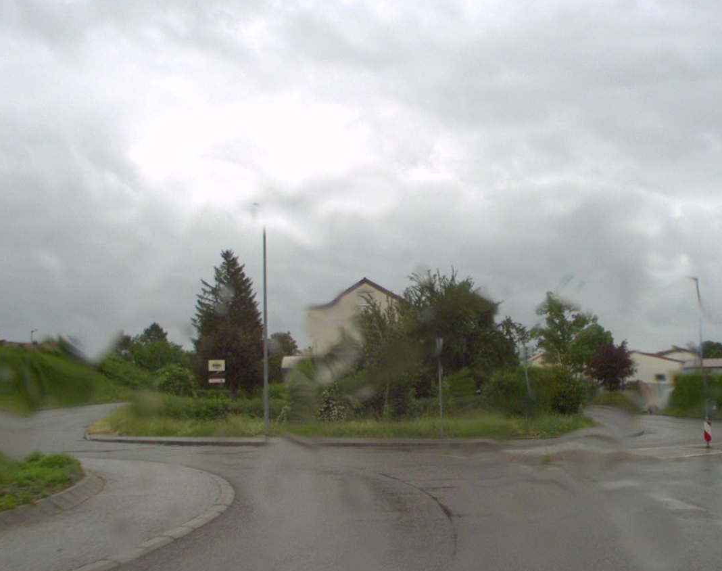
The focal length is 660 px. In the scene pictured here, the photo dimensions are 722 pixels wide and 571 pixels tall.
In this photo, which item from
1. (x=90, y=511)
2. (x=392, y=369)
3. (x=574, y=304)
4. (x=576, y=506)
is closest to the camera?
(x=90, y=511)

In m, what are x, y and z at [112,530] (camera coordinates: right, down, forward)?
(-2.51, 2.43, 6.37)

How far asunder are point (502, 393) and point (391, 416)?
5015mm

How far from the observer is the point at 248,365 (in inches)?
2132

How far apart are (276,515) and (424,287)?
28.1 metres

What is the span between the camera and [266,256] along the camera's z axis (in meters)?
23.8

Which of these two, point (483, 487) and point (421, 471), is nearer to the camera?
point (483, 487)

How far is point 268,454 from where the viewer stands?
1503 cm

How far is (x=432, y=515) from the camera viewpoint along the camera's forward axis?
24.4 feet

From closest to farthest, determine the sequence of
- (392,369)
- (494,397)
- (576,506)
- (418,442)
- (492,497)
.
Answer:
(576,506) < (492,497) < (418,442) < (392,369) < (494,397)

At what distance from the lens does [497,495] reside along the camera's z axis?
877 cm

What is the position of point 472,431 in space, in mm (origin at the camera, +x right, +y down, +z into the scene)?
(3908, 5061, 22448)

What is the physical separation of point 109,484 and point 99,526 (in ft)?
10.8

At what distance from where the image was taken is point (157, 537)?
20.3ft

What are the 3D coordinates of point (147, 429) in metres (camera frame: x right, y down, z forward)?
(-9.06, 6.04, 27.39)

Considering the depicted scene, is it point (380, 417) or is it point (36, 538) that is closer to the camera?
point (36, 538)

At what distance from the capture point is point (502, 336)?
114 ft

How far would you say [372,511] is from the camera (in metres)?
7.49

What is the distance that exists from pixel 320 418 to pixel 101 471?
1449cm

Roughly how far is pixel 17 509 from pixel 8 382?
71.1m

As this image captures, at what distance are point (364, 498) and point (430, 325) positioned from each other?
27.1 meters

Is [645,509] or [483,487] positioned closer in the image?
[645,509]

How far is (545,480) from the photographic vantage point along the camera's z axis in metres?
10.7
